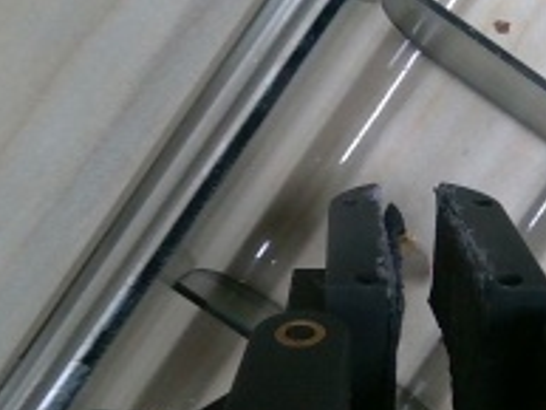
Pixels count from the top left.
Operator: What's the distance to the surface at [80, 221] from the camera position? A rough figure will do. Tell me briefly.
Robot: Approximately 126 mm.
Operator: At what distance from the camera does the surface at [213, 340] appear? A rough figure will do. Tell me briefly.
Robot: About 125 mm.
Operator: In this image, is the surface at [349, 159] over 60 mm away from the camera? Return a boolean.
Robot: True
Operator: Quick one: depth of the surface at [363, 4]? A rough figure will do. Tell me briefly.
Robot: The depth is 118 mm.
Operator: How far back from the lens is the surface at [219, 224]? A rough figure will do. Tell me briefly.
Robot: Roughly 123 mm.
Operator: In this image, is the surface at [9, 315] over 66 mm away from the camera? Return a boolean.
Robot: True
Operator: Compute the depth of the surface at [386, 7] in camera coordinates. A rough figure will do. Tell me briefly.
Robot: Maybe 113 mm.
